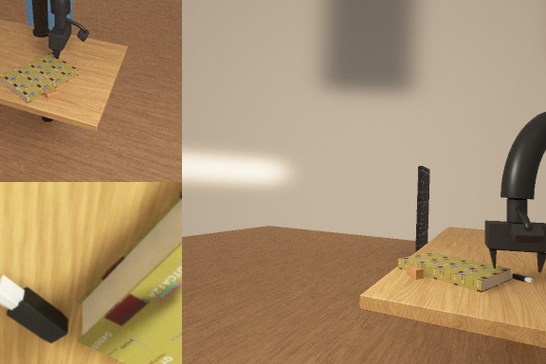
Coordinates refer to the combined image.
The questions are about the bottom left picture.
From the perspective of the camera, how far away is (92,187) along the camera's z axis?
13.0 centimetres

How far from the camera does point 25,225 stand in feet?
0.463

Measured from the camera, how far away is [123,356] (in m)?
0.161

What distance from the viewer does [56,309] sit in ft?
0.577

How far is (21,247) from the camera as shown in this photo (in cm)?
14.9

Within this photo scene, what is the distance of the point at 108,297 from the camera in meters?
0.151

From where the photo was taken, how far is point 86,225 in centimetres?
14.2

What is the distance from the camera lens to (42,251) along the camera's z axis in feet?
0.496

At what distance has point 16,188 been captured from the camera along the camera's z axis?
0.129 metres
